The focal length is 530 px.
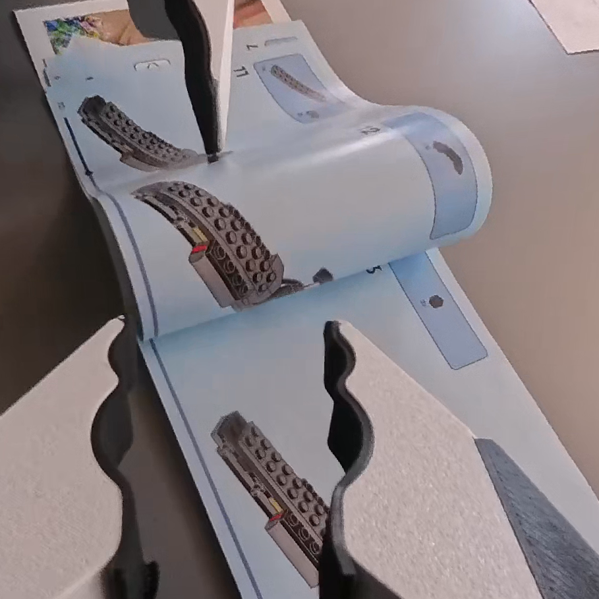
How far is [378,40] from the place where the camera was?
291 millimetres

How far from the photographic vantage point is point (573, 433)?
0.660 feet

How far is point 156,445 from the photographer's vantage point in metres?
0.164

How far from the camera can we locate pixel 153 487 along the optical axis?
0.157 m

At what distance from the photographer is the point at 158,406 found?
0.171 metres
